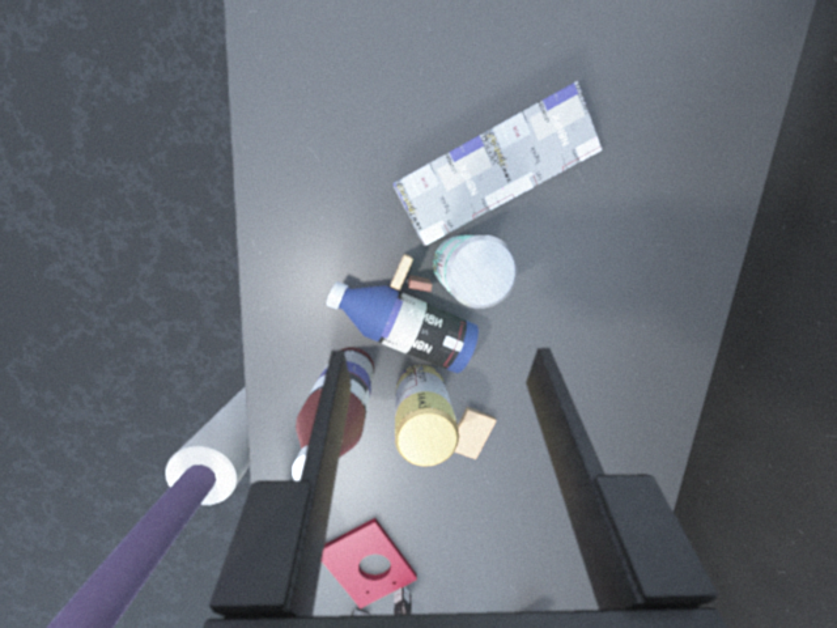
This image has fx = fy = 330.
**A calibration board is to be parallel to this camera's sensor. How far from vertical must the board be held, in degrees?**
77°.

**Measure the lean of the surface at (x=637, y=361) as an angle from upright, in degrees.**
90°.

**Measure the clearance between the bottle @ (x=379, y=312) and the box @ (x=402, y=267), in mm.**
6 mm.

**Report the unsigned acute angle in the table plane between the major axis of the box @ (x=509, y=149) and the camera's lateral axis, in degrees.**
28°.

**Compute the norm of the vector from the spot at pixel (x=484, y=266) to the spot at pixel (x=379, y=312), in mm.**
126 mm.

